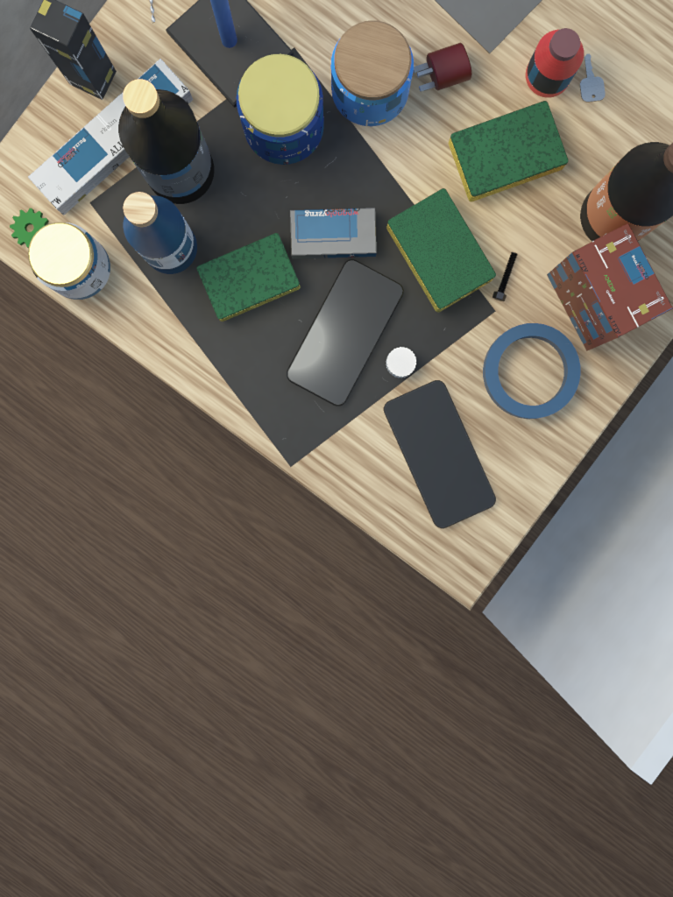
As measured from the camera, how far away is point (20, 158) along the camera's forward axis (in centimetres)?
148.0

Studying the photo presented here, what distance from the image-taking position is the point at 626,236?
4.312ft

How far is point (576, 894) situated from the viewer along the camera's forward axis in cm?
207.9

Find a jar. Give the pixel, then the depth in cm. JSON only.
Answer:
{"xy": [68, 260], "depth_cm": 137.4}

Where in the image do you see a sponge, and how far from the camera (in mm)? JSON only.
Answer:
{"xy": [248, 277], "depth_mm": 1447}

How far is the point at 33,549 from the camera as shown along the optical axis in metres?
2.084

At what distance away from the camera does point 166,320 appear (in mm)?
1478

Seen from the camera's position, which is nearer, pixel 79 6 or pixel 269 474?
pixel 79 6

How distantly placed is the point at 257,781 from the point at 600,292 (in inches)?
42.93

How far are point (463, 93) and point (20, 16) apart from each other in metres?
0.670

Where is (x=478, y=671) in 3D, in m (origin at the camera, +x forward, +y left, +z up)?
(2.082, -0.222, -0.348)

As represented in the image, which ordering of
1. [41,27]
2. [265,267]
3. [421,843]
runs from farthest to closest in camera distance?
1. [421,843]
2. [265,267]
3. [41,27]

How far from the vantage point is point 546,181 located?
147.9 centimetres

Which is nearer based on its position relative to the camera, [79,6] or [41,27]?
[41,27]

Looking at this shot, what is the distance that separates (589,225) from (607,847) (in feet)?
3.547

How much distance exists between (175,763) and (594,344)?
3.393ft

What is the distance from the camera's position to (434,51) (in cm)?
145.0

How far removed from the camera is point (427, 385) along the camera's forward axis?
146.9cm

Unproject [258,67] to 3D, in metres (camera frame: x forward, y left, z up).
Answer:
(1.350, 0.078, 0.386)
